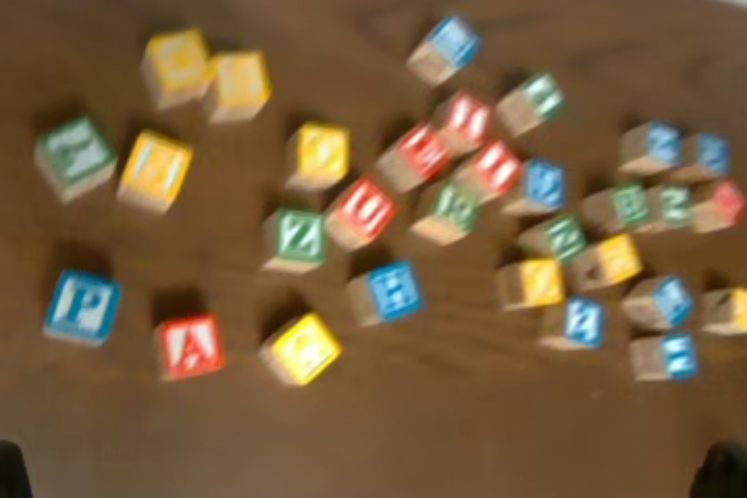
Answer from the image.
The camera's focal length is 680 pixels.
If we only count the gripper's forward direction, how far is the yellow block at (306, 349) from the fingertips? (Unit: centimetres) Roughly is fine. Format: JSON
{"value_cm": 25}
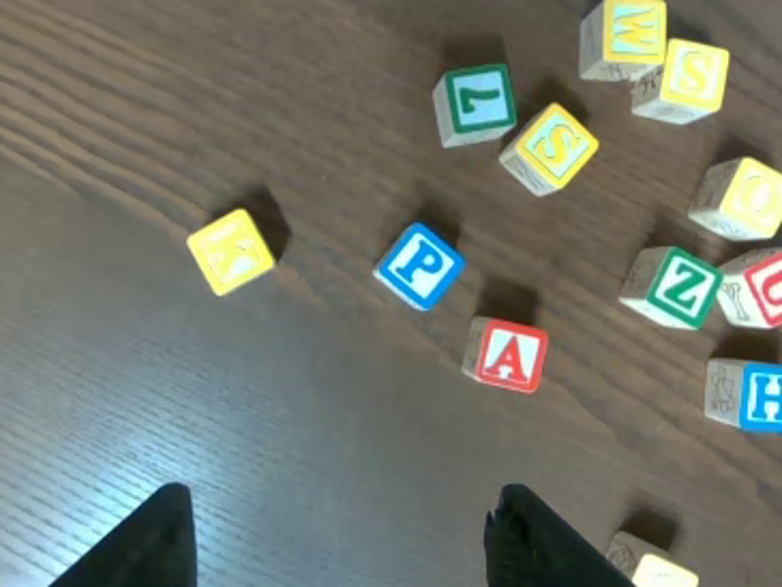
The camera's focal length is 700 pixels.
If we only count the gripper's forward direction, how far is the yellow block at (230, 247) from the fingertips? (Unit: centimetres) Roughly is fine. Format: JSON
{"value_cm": 22}
